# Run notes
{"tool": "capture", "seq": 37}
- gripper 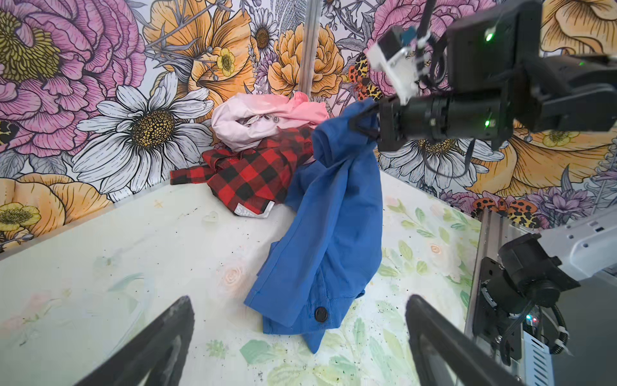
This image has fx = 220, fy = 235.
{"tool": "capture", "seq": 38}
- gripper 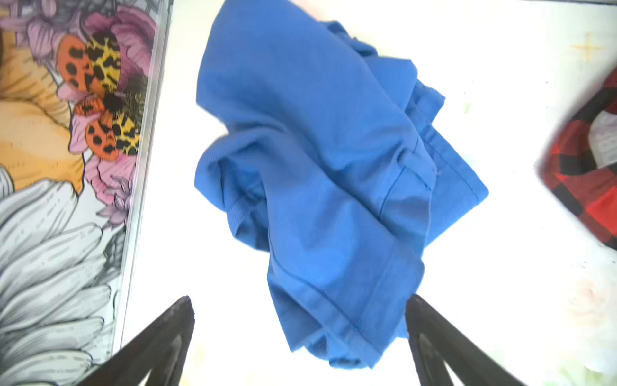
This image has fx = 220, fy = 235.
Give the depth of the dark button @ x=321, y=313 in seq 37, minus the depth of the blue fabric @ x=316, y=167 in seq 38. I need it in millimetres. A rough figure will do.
156 mm
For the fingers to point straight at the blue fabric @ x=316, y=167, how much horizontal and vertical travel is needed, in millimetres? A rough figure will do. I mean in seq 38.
right 16 mm, up 19 mm
